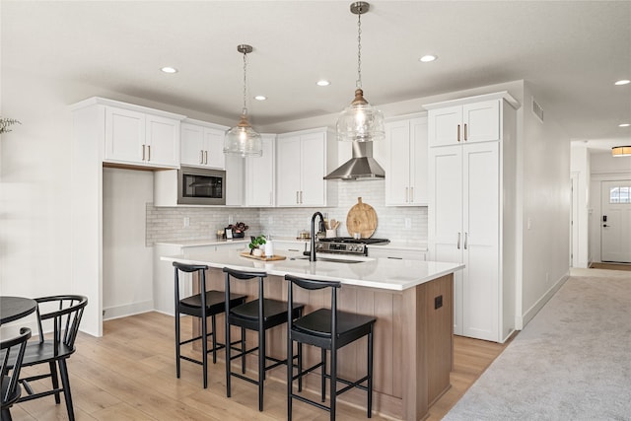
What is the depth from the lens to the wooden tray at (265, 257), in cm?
343.2
